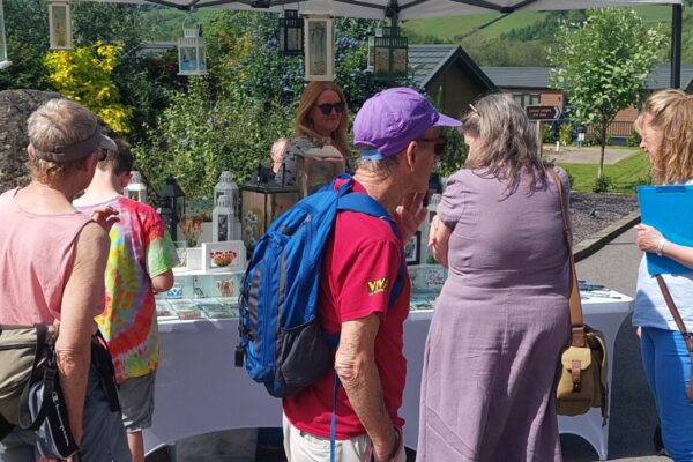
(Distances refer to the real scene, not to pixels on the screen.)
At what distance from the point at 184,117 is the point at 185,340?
7143 mm

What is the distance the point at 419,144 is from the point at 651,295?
1.46m

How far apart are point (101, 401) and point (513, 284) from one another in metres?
1.34

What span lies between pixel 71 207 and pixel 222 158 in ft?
24.7

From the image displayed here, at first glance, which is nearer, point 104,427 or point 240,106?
point 104,427

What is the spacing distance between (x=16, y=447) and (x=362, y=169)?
1173mm

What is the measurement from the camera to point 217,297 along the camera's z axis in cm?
454

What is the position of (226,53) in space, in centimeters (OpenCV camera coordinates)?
(-233, -345, 1970)

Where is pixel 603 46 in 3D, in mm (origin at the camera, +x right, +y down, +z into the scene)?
(5013, -3593, 19734)

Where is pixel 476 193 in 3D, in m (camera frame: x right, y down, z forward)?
(0.42, -0.12, 3.25)

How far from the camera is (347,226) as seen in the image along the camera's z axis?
93.2 inches

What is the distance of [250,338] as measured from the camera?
2.55 m

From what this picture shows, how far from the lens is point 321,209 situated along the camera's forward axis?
7.90 feet

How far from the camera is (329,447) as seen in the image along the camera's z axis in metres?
2.48

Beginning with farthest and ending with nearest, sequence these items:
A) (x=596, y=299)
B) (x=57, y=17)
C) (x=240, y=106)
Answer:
1. (x=240, y=106)
2. (x=57, y=17)
3. (x=596, y=299)

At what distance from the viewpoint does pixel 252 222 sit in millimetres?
4797

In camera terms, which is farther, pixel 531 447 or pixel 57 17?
pixel 57 17

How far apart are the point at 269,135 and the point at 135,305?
7.86m

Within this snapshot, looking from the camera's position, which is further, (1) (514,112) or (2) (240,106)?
(2) (240,106)

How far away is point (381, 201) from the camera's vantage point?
2.48 meters

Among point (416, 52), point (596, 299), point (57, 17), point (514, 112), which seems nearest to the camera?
point (514, 112)

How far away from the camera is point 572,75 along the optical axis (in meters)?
19.6

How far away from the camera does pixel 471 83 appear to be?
32.3 m
